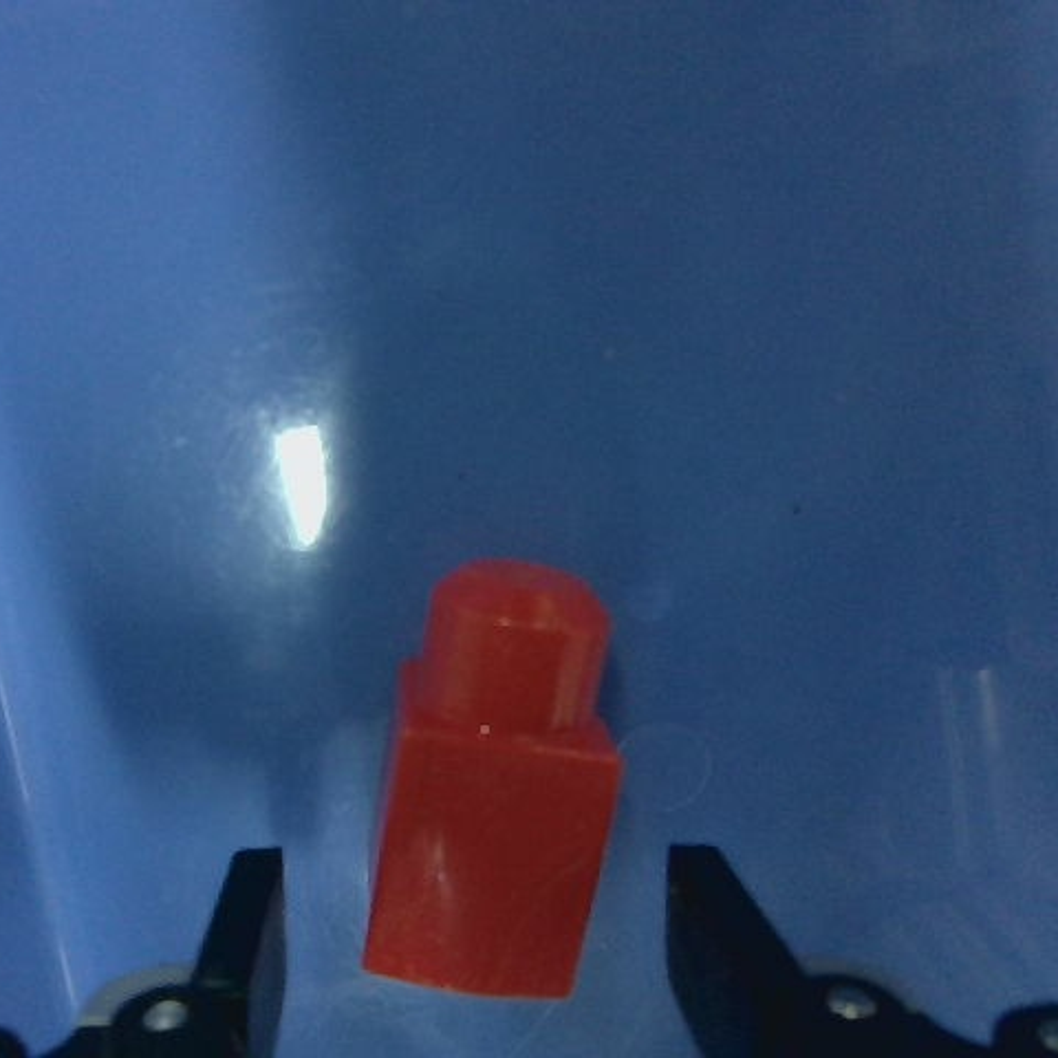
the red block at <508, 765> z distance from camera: 14.3 centimeters.
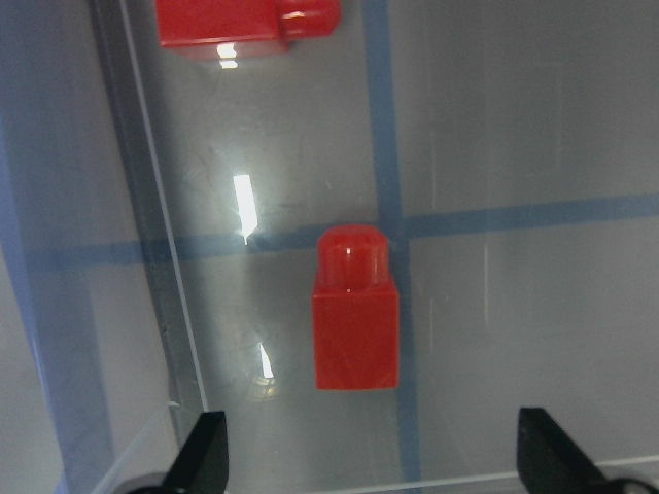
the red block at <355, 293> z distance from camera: 17.0 centimeters.
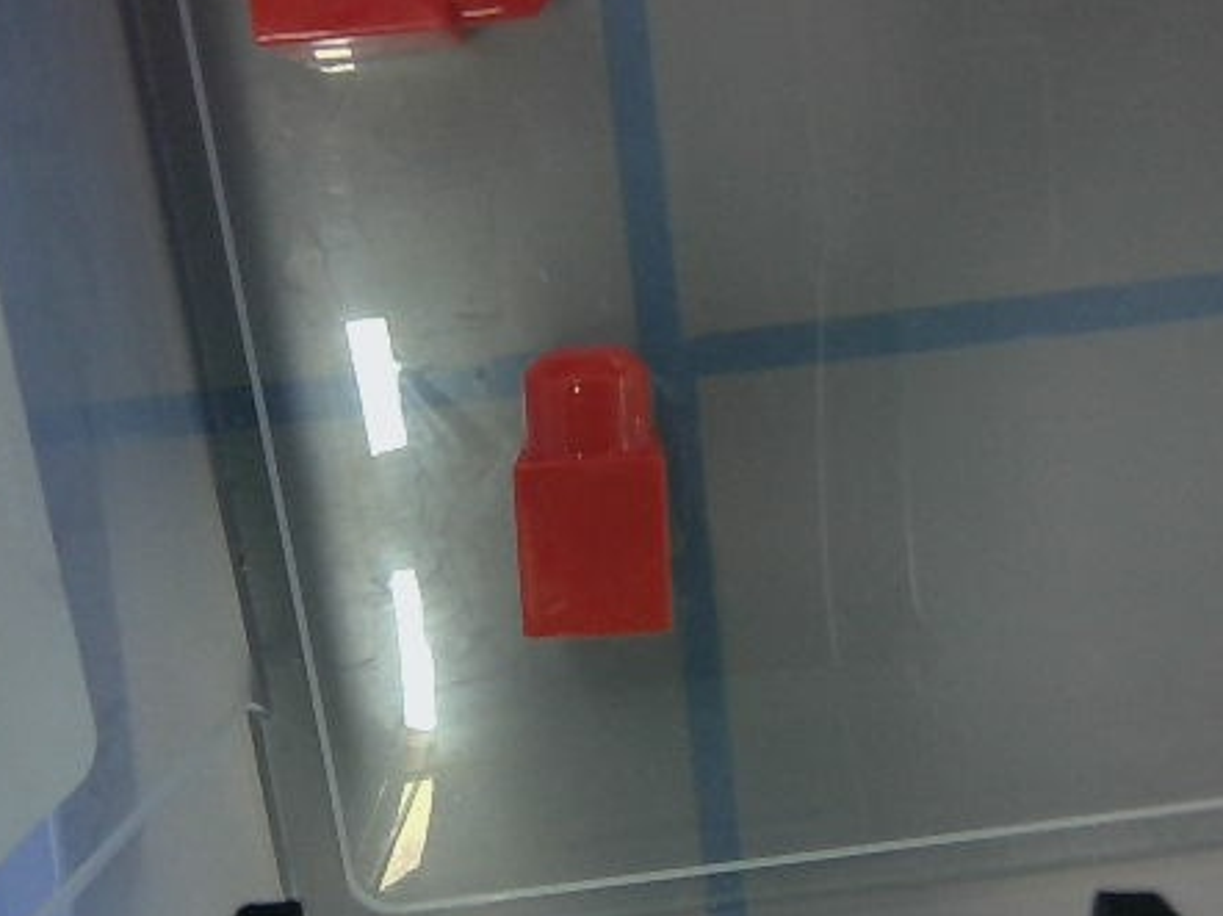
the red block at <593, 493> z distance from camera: 25.9 centimeters.
